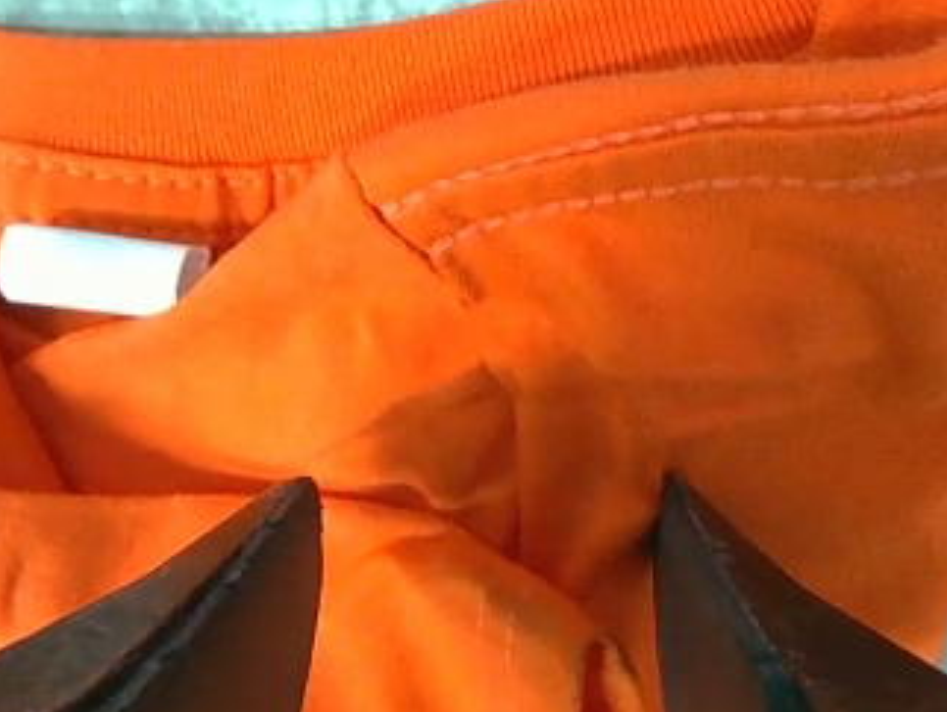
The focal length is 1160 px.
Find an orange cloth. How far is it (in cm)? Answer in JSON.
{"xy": [719, 213], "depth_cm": 13.0}
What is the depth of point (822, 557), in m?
0.142
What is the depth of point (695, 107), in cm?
12.5
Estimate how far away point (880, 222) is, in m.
0.125
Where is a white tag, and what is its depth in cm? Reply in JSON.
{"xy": [51, 266], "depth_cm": 16.4}
